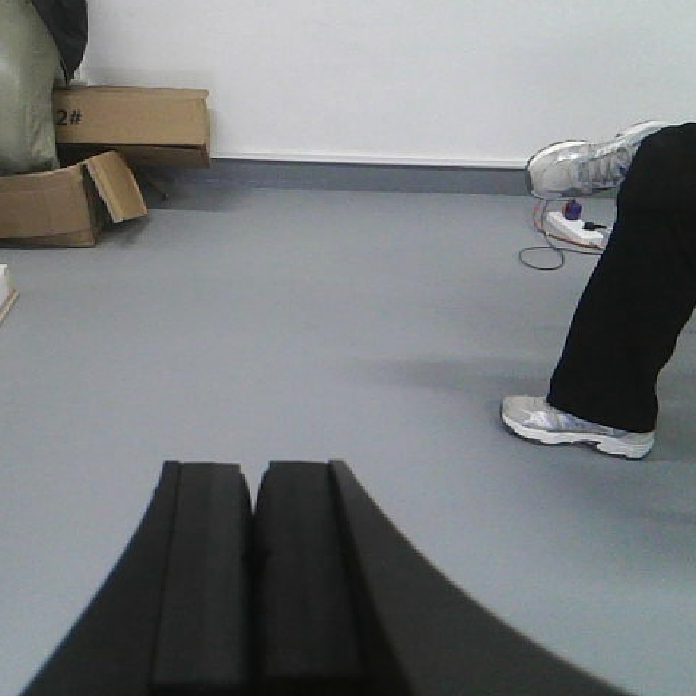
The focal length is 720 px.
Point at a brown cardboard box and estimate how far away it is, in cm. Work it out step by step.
Position in the image: (158, 126)
Opposite edges: (130, 164), (132, 88)
Apparent span = sqrt((132 - 130)^2 + (164 - 88)^2) = 76 px
Physical span ≈ 24.1 cm
Distance = focal length * physical span / apparent span = 720 * 24.1 / 76 = 228.3 cm
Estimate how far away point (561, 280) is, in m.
2.124
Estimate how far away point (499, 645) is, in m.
0.082
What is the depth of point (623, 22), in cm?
232.3
